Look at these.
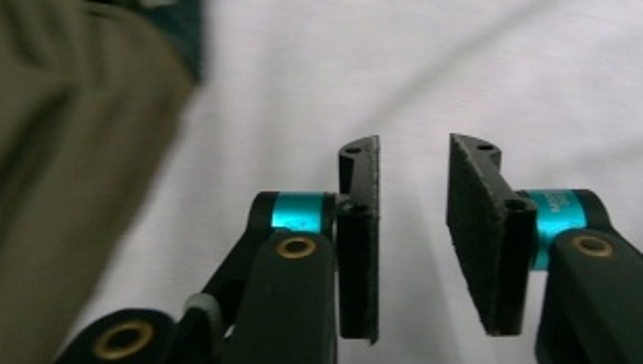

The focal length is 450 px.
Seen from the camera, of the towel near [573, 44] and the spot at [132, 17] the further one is the spot at [132, 17].
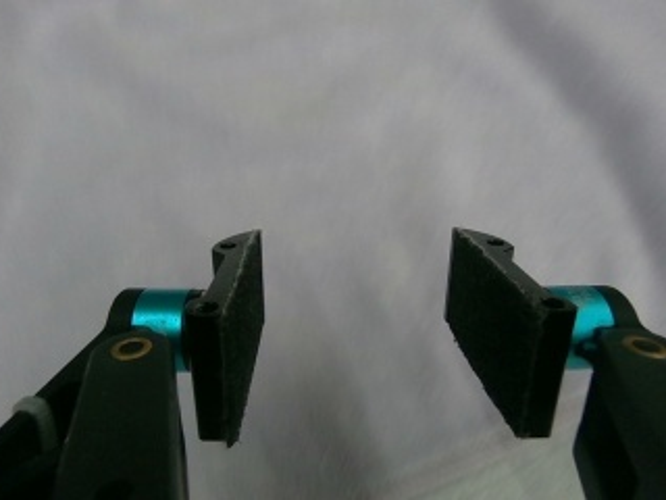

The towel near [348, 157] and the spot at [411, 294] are 2 inches apart.
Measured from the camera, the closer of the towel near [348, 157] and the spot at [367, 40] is the towel near [348, 157].
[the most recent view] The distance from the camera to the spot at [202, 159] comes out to 7 inches.
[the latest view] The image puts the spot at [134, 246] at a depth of 6 inches.
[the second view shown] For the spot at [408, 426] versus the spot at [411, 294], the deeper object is the spot at [411, 294].
